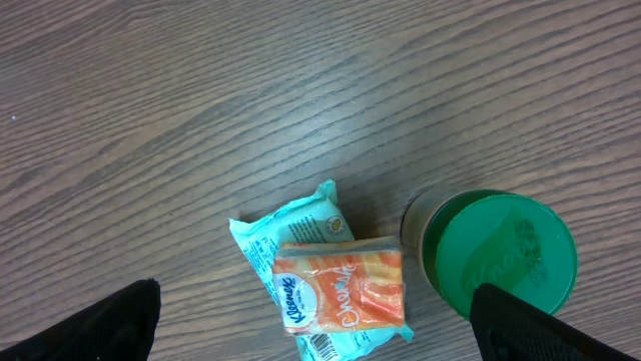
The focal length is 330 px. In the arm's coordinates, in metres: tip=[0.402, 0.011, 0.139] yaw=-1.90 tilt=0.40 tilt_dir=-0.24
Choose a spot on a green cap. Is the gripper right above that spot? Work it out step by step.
Green cap: pixel (506, 245)
Going straight down, the gripper lands at: (324, 229)
Offset right in the picture ≈ 0.085 m
Offset up in the picture ≈ 0.004 m
Picture right, in the arm's axes = (cos(yaw), sin(yaw)) = (cos(-1.90), sin(-1.90)) = (-0.323, -0.946)
Picture up, in the arm's axes = (-sin(yaw), cos(yaw)) = (0.946, -0.323)
Move = offset right × picture right + offset up × picture up = 0.085 × (-0.323, -0.946) + 0.004 × (0.946, -0.323) = (-0.024, -0.082) m
Goal = tip + move = (0.402, 0.011) + (-0.024, -0.082) = (0.378, -0.071) m
Distance to move = √((-0.024)² + (-0.082)²) = 0.085 m
Lined up (within 0.02 m)? 0.085 ≥ 0.02, so no
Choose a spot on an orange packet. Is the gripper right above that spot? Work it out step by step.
Orange packet: pixel (337, 279)
Going straight down, the gripper lands at: (324, 229)
Offset right in the picture ≈ 0.007 m
Offset up in the picture ≈ -0.022 m
Picture right, in the arm's axes = (cos(yaw), sin(yaw)) = (cos(-1.90), sin(-1.90)) = (-0.323, -0.946)
Picture up, in the arm's axes = (-sin(yaw), cos(yaw)) = (0.946, -0.323)
Move = offset right × picture right + offset up × picture up = 0.007 × (-0.323, -0.946) + (-0.022) × (0.946, -0.323) = (-0.023, 0.000) m
Goal = tip + move = (0.402, 0.011) + (-0.023, 0.000) = (0.379, 0.011) m
Distance to move = √((-0.023)² + 0.000²) = 0.023 m
Lined up (within 0.02 m)? 0.023 ≥ 0.02, so no
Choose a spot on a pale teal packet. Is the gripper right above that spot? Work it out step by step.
Pale teal packet: pixel (307, 221)
Going straight down, the gripper lands at: (324, 229)
Offset right in the picture ≈ -0.010 m
Offset up in the picture ≈ 0.005 m
Picture right, in the arm's axes = (cos(yaw), sin(yaw)) = (cos(-1.90), sin(-1.90)) = (-0.323, -0.946)
Picture up, in the arm's axes = (-sin(yaw), cos(yaw)) = (0.946, -0.323)
Move = offset right × picture right + offset up × picture up = -0.010 × (-0.323, -0.946) + 0.005 × (0.946, -0.323) = (0.008, 0.008) m
Goal = tip + move = (0.402, 0.011) + (0.008, 0.008) = (0.410, 0.019) m
Distance to move = √(0.008² + 0.008²) = 0.011 m
Lined up (within 0.02 m)? 0.011 < 0.02, so yes
